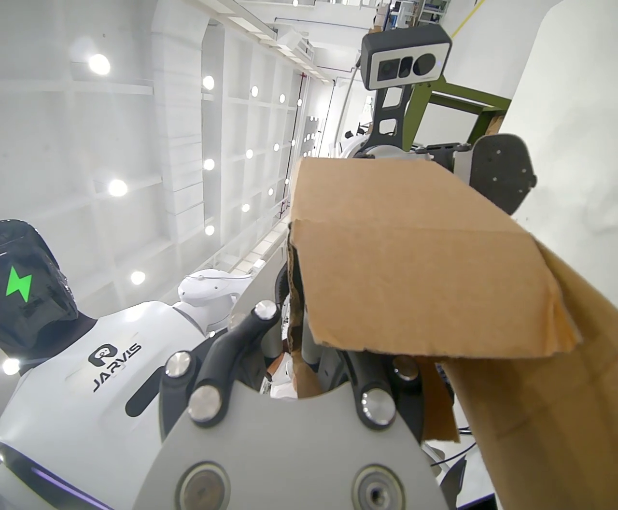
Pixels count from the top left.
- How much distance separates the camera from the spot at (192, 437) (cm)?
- It's roughly 4.8 cm from the lens.
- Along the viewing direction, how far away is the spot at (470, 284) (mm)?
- The camera is 60 mm from the spot at (470, 284).
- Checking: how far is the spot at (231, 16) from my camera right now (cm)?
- The camera is 314.0 cm from the spot at (231, 16).
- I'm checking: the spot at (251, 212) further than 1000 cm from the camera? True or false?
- False
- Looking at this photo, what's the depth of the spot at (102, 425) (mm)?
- It's 240 mm away.
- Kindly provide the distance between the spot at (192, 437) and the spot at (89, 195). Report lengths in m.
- My estimate is 4.263 m.
